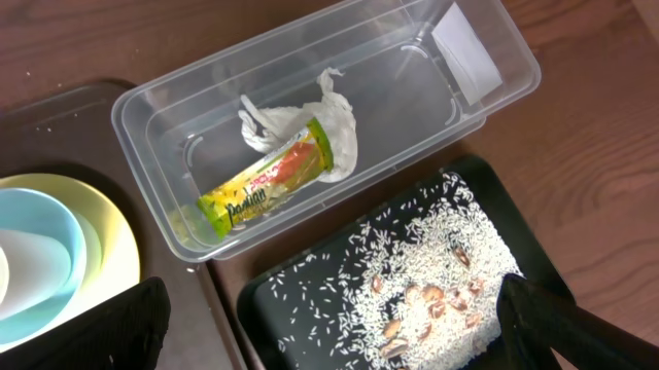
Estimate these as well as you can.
Sideways move to line up with the black tray at (x=262, y=317), please. [cm]
Answer:
6.2 centimeters left.
Does the white tissue at (x=282, y=119) lie left or right of the jaws?
Answer:
Left.
Lateral shift needed to align the end effector with the light blue bowl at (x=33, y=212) in cm?
Answer:
23.7 centimeters left.
Would the yellow plate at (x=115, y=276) remain out ahead of the end effector after it moves 30 centimeters forward?
Answer:
No.
Please say distance from gripper finger tip until the green-and-orange snack wrapper. [cm]
Answer:
About 22.4 centimeters.
